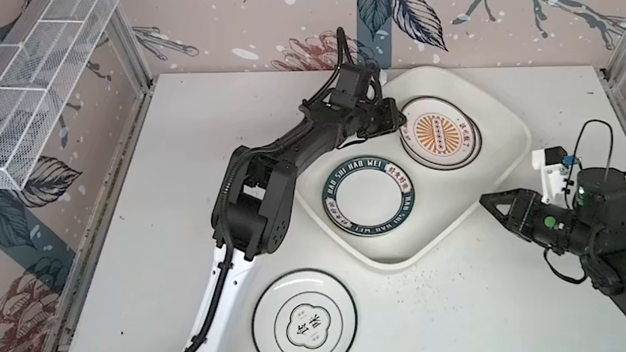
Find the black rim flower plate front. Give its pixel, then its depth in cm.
(305, 323), 84.9 cm
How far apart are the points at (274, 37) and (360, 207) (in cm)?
48.3
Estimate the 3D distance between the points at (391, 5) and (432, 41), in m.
0.149
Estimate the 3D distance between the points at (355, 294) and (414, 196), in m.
0.218
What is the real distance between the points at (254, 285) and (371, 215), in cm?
31.5
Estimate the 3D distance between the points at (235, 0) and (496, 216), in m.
0.731
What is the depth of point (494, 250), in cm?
94.7
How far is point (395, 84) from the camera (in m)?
1.103
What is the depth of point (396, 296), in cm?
88.6
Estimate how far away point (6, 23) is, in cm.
82.1
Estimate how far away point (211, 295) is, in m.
0.657
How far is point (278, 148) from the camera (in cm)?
68.9
